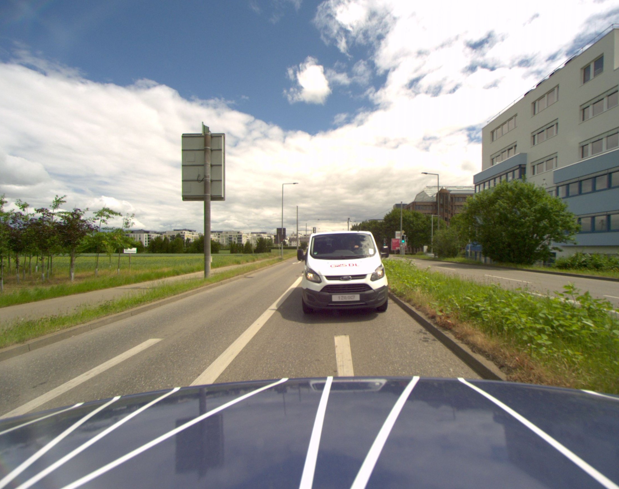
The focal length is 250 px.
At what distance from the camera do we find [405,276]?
29.9ft

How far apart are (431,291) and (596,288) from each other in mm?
7886

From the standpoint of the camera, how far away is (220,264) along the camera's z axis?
30.4 metres

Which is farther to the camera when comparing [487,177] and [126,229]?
[487,177]

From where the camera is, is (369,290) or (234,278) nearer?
(369,290)

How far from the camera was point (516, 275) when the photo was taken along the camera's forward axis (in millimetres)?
12656

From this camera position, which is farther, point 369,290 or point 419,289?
point 419,289

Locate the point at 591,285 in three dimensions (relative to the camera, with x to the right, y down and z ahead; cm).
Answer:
(1119, 163, 912)

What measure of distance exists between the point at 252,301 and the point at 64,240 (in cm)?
1683

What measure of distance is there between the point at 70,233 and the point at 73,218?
1.02 meters

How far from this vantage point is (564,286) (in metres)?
9.06

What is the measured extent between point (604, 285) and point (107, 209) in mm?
30353

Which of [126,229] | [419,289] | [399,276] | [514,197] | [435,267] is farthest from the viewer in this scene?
[126,229]

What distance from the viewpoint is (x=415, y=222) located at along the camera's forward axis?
7010 cm

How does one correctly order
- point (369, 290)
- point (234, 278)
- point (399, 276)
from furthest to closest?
point (234, 278) → point (399, 276) → point (369, 290)

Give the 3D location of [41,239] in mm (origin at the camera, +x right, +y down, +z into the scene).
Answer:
(-17479, -283, 18402)

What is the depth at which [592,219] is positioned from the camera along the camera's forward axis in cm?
2116

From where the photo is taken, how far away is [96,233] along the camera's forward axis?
2035 centimetres

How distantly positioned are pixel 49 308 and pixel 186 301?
20.9 ft

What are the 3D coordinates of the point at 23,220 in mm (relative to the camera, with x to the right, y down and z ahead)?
(-18974, -1599, 18830)

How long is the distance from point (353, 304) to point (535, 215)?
53.3 ft

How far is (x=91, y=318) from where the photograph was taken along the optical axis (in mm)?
6464

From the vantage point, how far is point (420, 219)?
68.0 m
